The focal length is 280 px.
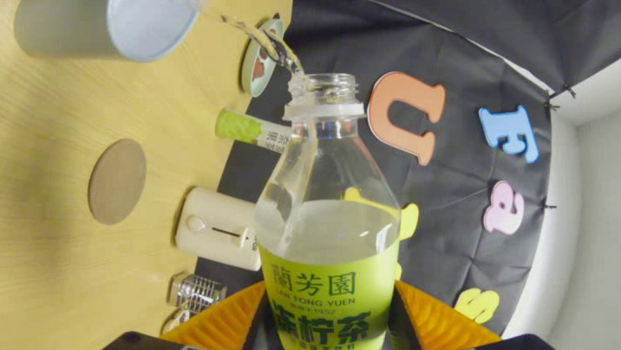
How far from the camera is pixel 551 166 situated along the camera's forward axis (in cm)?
105.8

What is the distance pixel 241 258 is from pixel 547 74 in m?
1.506

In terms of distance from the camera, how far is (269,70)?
0.717m

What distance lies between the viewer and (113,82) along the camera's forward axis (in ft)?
0.604

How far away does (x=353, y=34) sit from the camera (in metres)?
0.802

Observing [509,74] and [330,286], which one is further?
[509,74]

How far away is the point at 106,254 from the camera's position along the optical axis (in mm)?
227

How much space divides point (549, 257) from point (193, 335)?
1699 millimetres

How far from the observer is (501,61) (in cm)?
92.9

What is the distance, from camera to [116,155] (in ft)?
0.734

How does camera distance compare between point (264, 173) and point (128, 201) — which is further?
point (264, 173)

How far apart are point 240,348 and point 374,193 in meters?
0.087

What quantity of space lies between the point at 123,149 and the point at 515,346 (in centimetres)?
32.7

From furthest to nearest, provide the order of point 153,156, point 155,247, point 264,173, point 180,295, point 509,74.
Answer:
1. point 509,74
2. point 264,173
3. point 180,295
4. point 155,247
5. point 153,156

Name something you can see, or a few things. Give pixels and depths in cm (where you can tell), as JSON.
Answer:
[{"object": "bottle", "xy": [327, 236], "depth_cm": 9.9}, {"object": "small green tube", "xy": [245, 128], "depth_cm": 55.9}, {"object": "cream box", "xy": [218, 228], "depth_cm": 48.0}, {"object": "cup", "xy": [119, 2]}, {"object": "wooden table", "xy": [23, 201]}]

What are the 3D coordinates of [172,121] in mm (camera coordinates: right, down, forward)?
(-191, -83, 344)

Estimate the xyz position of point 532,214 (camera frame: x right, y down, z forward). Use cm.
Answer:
(98.2, 21.1, 93.9)

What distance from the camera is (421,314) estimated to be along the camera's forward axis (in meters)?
0.101
